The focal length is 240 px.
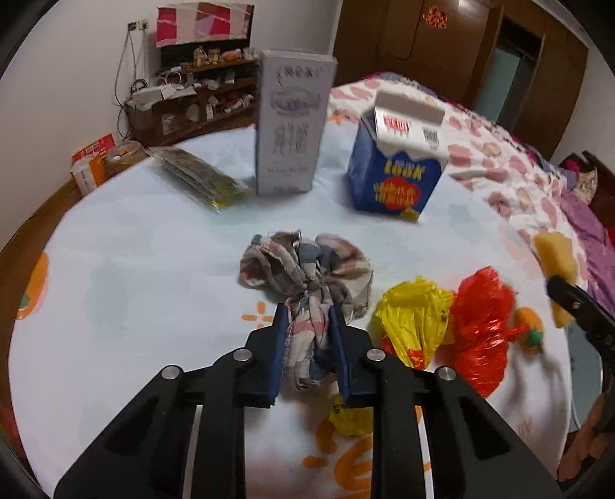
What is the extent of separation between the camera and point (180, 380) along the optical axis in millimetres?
62

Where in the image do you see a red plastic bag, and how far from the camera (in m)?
[481, 326], 0.111 m

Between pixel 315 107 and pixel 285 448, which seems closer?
pixel 285 448

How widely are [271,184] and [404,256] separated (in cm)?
13.2

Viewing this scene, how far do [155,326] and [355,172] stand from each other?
0.215 metres

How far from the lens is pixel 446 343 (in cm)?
13.0

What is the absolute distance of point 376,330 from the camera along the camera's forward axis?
0.465ft

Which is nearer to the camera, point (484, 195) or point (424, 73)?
point (484, 195)

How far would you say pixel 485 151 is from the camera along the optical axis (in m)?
0.700

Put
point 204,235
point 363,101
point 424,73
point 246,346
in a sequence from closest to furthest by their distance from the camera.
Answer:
point 246,346
point 204,235
point 363,101
point 424,73

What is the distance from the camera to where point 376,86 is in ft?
2.781

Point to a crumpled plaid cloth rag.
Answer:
(308, 269)

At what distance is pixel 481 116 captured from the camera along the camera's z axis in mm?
1344

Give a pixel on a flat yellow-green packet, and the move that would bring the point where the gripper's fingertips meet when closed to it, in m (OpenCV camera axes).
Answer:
(196,180), offset (-0.096, -0.097, 0.052)

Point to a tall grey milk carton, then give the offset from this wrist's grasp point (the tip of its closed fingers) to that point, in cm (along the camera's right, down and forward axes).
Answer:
(292, 127), offset (-1.2, -13.4, 3.9)

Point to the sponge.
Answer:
(555,257)

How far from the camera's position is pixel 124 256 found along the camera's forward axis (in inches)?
5.69

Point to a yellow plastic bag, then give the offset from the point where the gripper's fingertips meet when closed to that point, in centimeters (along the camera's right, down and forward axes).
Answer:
(413, 319), offset (6.2, 0.4, -0.6)

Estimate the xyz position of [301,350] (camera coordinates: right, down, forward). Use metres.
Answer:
(-0.003, 0.045, 0.101)

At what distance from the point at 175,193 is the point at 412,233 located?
22.3cm

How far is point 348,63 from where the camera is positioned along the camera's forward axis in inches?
104.53

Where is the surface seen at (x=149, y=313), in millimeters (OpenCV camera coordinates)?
(-102, 39, 125)

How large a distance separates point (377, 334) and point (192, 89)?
1.734 metres
